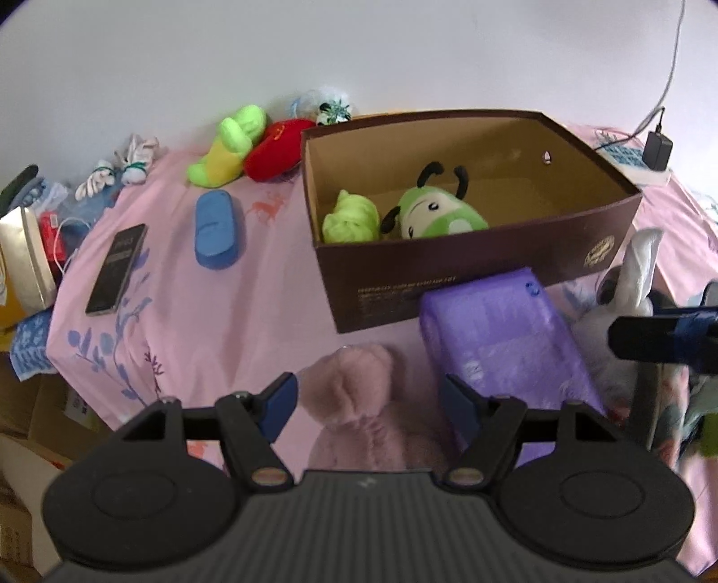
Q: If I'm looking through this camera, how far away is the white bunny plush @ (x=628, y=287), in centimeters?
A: Roughly 22 centimeters.
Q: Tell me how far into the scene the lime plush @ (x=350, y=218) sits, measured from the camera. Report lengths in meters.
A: Roughly 0.32 meters.
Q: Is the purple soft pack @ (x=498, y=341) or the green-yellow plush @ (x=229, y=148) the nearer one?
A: The purple soft pack.
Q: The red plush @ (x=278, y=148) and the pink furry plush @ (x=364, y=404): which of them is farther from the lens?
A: The red plush.
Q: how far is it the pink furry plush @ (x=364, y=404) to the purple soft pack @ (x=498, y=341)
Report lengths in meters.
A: Roughly 0.10 meters.
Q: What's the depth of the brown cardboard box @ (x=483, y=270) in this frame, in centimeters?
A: Roughly 25 centimeters.
